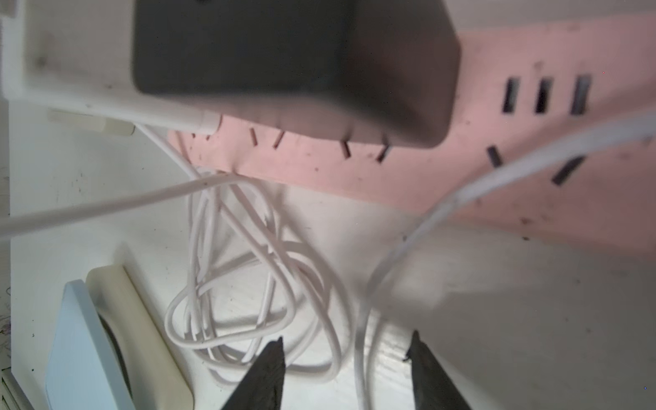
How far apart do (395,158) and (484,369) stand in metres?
0.074

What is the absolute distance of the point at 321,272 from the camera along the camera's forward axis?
0.425 ft

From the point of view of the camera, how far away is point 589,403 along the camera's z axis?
3.05 inches

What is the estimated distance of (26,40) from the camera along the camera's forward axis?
7.5 centimetres

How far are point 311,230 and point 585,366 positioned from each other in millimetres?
103

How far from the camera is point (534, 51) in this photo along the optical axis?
59mm

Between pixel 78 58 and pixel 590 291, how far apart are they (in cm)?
15.7

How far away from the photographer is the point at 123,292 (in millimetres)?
220

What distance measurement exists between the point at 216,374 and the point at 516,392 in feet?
0.516

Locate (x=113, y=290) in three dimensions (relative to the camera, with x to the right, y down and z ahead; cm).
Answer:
(-15.9, 5.9, 22.0)

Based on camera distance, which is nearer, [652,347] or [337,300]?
[652,347]

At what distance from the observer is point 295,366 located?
141 millimetres

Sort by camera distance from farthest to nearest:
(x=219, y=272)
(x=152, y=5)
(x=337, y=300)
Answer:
(x=219, y=272), (x=337, y=300), (x=152, y=5)

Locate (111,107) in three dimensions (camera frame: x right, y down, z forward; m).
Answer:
(-0.068, -0.029, 0.091)

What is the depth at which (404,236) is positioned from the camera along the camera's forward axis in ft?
0.348

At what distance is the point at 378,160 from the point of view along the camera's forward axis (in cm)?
8.1

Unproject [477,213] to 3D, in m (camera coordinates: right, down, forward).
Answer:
(0.037, 0.002, 0.067)

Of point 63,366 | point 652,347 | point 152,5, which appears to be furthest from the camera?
point 63,366

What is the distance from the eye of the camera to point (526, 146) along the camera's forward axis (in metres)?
0.060

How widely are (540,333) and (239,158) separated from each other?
120 mm

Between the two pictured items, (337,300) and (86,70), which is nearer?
(86,70)

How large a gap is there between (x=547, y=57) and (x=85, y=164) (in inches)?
14.32
